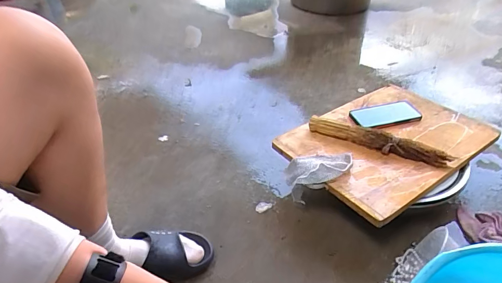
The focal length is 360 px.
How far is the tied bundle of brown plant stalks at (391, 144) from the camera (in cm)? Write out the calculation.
Opposite edges: (309, 119), (449, 162)
Actual size across the view ~ 33.5 cm
Apparent size = sqrt((449 - 309)**2 + (162 - 119)**2) = 146 px
Distance = focal length * actual size / apparent size = 360 * 33.5 / 146 = 82.6 cm
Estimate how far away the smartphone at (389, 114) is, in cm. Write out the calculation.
Opposite edges: (352, 120), (417, 109)
Actual size across the view ~ 16.8 cm
Apparent size = sqrt((417 - 352)**2 + (120 - 109)**2) = 66 px
Distance = focal length * actual size / apparent size = 360 * 16.8 / 66 = 91.6 cm
